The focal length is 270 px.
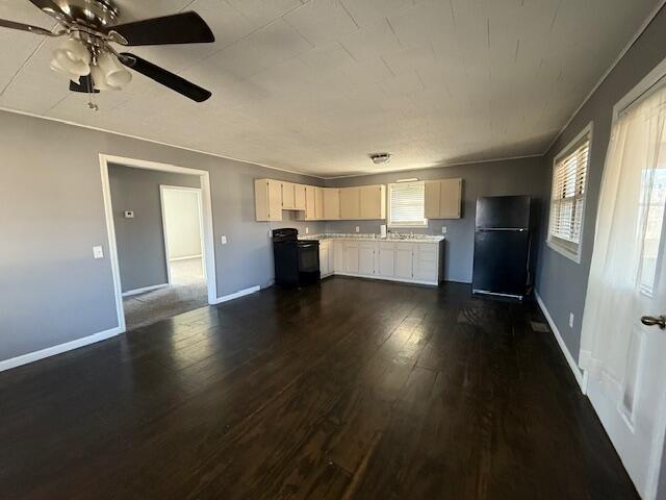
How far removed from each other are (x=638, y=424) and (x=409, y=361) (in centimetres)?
147

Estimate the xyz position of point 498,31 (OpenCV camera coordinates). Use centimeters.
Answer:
(95, -125, 156)

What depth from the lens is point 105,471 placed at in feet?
5.00

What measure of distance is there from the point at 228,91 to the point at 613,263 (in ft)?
9.59

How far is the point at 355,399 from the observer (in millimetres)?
2076

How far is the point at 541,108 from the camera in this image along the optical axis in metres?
2.70

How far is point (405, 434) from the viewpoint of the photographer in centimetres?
173

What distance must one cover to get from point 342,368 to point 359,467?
1.00 m

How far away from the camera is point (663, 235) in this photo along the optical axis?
1198 mm

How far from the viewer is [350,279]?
6.00m

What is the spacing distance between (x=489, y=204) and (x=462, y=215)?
970 millimetres

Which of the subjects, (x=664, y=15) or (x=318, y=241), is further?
(x=318, y=241)

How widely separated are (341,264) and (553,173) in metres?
4.12

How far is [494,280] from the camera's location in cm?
450

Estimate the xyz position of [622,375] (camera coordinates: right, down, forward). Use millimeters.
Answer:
(1622, 702, 1522)

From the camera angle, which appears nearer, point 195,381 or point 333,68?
point 333,68

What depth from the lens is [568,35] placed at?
1604 mm

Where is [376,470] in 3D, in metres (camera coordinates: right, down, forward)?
(0.24, 1.21, 1.49)

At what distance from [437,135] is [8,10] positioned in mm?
3681

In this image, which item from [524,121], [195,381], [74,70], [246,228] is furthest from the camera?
[246,228]

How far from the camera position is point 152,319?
12.7 ft

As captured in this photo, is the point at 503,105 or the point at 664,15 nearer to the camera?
the point at 664,15

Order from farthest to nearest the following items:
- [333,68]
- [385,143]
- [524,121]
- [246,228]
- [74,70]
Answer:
[246,228]
[385,143]
[524,121]
[333,68]
[74,70]
